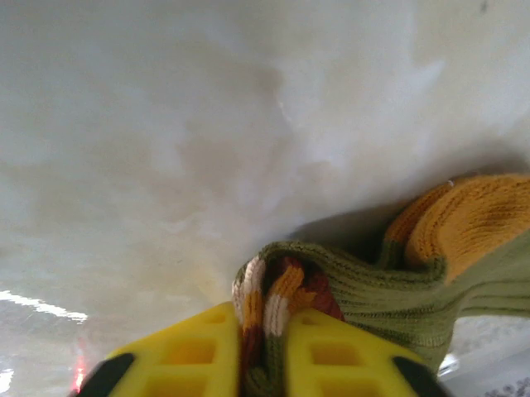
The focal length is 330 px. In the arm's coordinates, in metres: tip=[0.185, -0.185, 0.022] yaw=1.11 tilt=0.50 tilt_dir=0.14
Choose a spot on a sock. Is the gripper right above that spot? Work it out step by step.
Sock: at (453, 260)
Going straight down, the gripper lands at: (250, 281)
Error right in the image ≈ 0.060 m
Error up in the image ≈ 0.007 m
Image right, in the arm's axes = (cos(yaw), sin(yaw)) = (cos(1.11), sin(1.11)) = (0.445, 0.896)
Image up, in the arm's axes = (-sin(yaw), cos(yaw)) = (-0.896, 0.445)
Move = error right × image right + error up × image up = 0.060 × (0.445, 0.896) + 0.007 × (-0.896, 0.445) = (0.020, 0.057) m
New position = tip + move = (0.185, -0.185) + (0.020, 0.057) = (0.205, -0.128) m
Length of the move = √(0.020² + 0.057²) = 0.060 m
Lined up (within 0.02 m)? 0.060 ≥ 0.02, so no
